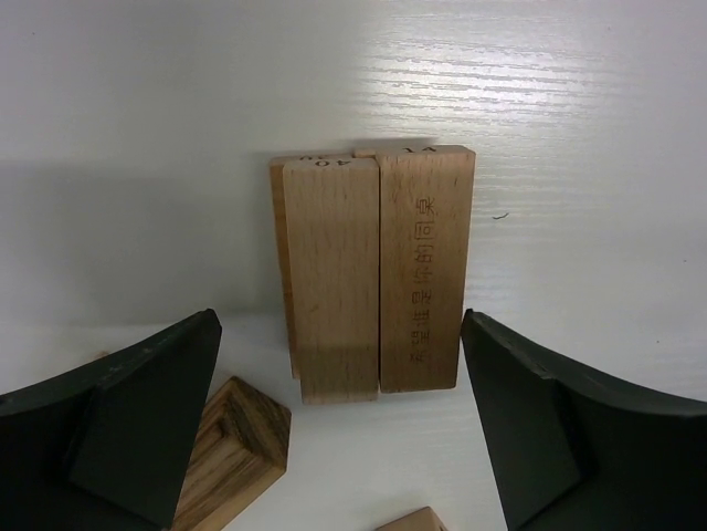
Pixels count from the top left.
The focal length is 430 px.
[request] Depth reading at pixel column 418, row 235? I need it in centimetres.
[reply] Pixel column 418, row 235 sits about 11.9 centimeters away.
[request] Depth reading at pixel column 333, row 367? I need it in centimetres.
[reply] Pixel column 333, row 367 sits about 13.4 centimeters away.
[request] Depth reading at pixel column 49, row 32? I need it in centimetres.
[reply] Pixel column 49, row 32 sits about 11.7 centimeters away.
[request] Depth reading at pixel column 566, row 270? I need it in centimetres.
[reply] Pixel column 566, row 270 sits about 15.8 centimeters away.
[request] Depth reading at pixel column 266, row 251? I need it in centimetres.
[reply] Pixel column 266, row 251 sits about 14.7 centimeters away.
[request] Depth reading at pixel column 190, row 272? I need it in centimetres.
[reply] Pixel column 190, row 272 sits about 14.8 centimeters away.
